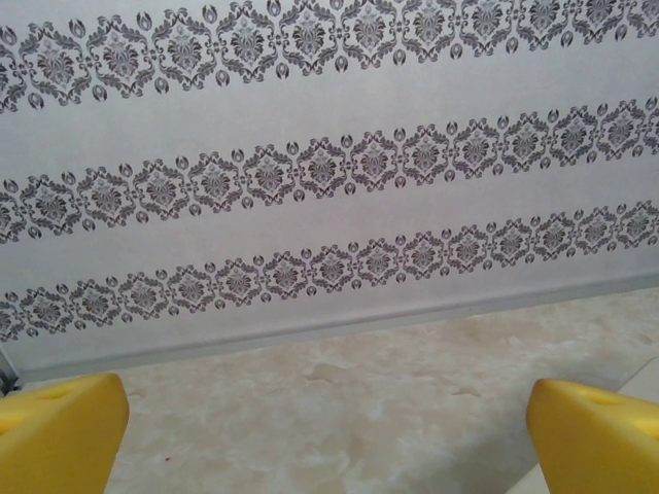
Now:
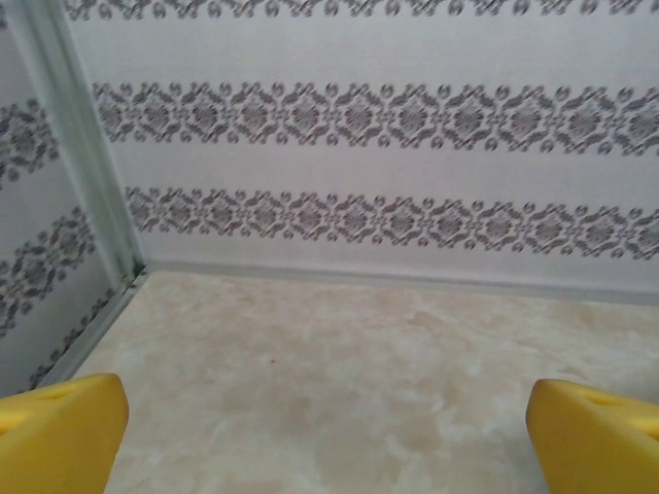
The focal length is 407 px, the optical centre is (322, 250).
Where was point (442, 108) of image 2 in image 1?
[295, 163]
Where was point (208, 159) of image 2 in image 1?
[66, 251]
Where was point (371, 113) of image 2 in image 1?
[228, 178]
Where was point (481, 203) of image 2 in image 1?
[356, 243]
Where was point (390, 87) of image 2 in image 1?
[240, 151]
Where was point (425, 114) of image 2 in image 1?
[281, 171]
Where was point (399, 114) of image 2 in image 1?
[255, 175]
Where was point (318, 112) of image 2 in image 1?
[174, 186]
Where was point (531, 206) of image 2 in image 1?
[402, 238]
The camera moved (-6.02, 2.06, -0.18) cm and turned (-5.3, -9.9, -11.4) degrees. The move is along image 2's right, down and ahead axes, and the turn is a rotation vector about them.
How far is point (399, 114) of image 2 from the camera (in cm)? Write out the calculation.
In image 1: (255, 175)
Lens distortion: small
Corrected for the turn = (255, 175) rotated by (5.3, 9.9, 11.4) degrees = (345, 131)
Parallax in x = 345 - 399 = -54 px
Pixels from centre = 345 - 322 = 23 px
Depth = (focal length × move right - pixels from centre × move ahead) / parallax = (407 × (-6.02) - 23 × (-0.18)) / (-54) = (-2450.14 - (-4.14)) / (-54) = -2446 / (-54) = 45.3 cm
